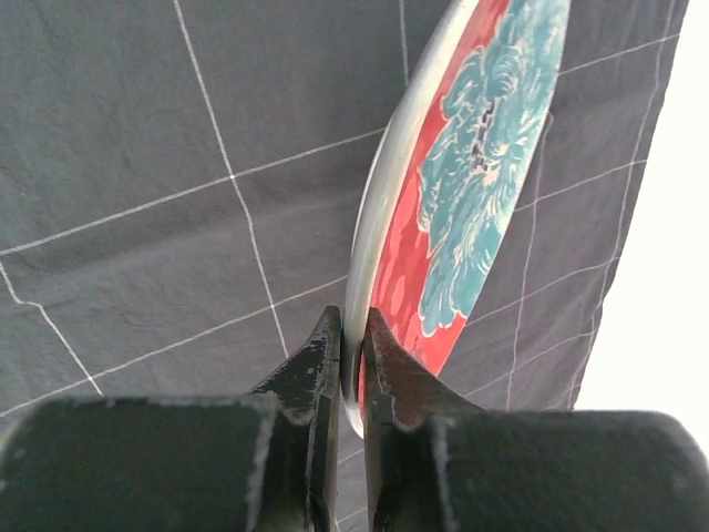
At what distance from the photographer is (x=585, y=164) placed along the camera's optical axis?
308 mm

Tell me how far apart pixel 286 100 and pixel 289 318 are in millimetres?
122

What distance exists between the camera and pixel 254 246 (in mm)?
223

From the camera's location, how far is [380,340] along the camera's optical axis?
4.33 inches

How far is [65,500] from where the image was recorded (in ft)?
0.097

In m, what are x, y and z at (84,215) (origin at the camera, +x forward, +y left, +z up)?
(0.181, 0.115, 0.021)

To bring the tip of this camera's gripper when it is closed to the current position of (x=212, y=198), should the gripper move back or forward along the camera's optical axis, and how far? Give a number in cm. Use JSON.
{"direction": "forward", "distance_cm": 5.1}

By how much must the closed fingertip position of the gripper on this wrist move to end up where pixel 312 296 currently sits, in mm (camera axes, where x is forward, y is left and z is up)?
(106, 25, -1)

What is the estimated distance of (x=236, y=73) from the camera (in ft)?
0.592

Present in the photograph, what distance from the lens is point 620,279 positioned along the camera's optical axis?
41.3cm

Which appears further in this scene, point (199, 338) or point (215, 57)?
point (199, 338)

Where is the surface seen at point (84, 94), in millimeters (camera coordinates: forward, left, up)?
(161, 103, 64)

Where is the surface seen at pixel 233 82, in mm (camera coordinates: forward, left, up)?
(181, 53, 77)

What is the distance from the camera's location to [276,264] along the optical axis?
23.3 cm

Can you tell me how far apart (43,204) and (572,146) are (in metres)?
0.304

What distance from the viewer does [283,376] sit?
3.45 inches

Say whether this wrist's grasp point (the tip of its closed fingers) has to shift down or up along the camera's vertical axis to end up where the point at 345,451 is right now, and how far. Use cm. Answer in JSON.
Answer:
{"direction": "down", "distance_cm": 13.1}

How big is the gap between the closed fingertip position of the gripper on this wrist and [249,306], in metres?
0.107

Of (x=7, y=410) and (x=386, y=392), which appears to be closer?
(x=386, y=392)

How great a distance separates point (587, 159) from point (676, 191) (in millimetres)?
144

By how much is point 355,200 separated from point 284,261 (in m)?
0.051

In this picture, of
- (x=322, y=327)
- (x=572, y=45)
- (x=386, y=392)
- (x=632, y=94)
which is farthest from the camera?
(x=632, y=94)

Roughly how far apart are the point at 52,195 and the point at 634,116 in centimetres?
35.7

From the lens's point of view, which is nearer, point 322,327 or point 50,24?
point 322,327

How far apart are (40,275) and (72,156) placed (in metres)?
0.055

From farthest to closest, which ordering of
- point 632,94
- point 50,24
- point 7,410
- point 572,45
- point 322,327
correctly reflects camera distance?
point 632,94 > point 572,45 > point 7,410 > point 50,24 > point 322,327

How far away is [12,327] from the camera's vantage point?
0.190m
